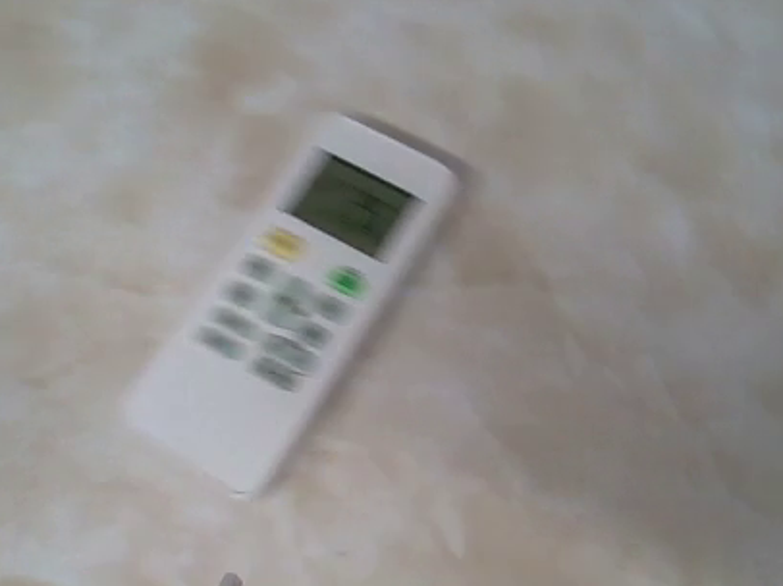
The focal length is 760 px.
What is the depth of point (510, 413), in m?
0.248
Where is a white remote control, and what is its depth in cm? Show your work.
Pixel: (238, 384)
Edges: (188, 457), (398, 141)
Size in the image = √((398 - 188)² + (457 - 141)²) = 379 px
Physical size ≈ 12.7 cm
Distance from the camera = focal length × physical size / size in the image = 760 × 12.7 / 379 = 25.5 cm
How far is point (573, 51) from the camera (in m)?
0.287
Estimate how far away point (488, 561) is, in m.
0.236
